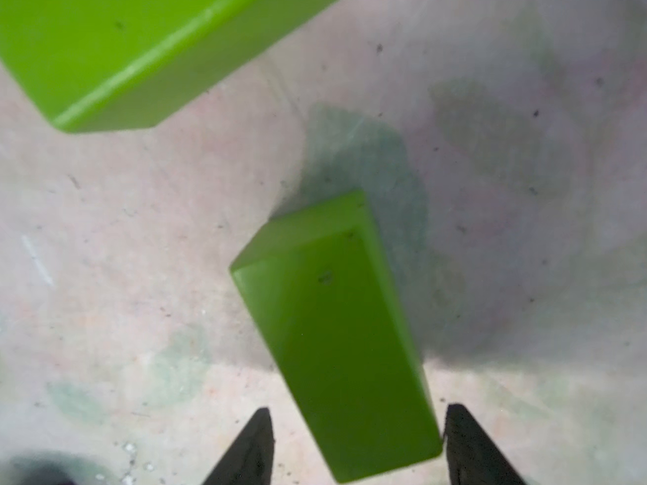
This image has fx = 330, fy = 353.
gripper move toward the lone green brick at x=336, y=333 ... 0.3 centimeters to the left, then 3.7 centimeters up, then 0.9 centimeters back
